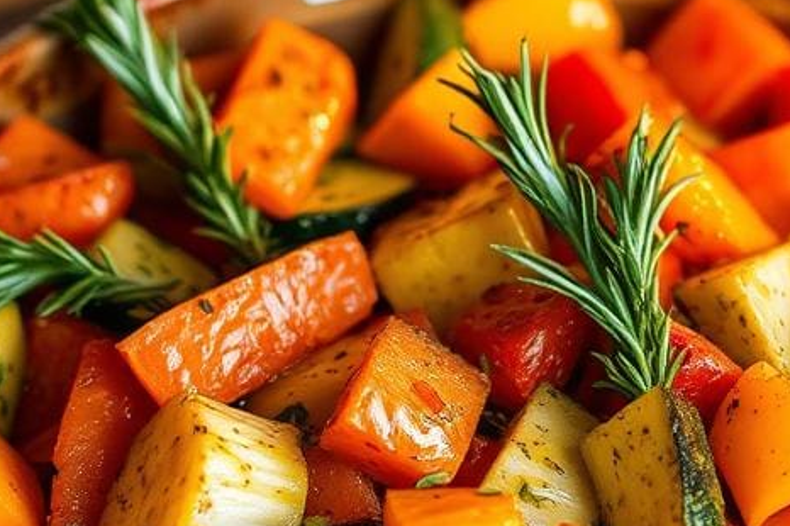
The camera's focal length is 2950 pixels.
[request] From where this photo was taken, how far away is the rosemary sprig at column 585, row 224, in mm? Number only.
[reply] 522
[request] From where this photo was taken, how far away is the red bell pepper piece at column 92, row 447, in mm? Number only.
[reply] 519
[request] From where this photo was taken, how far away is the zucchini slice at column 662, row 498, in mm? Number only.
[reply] 484
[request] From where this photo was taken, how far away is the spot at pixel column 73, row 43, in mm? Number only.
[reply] 578
